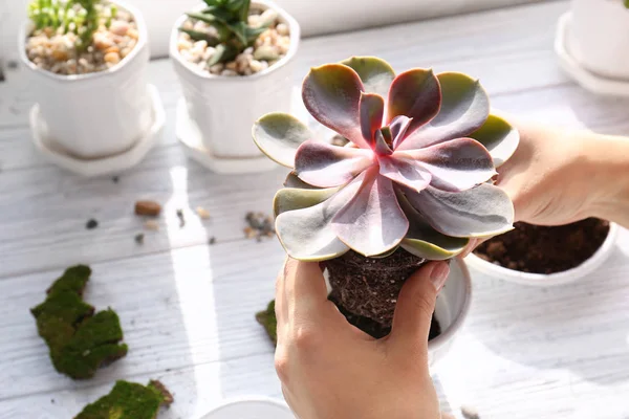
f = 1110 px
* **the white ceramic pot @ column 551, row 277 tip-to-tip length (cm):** 10
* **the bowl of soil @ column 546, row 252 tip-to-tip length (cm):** 11
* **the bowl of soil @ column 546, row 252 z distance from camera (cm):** 79
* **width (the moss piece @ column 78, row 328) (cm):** 5
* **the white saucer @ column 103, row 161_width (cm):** 9
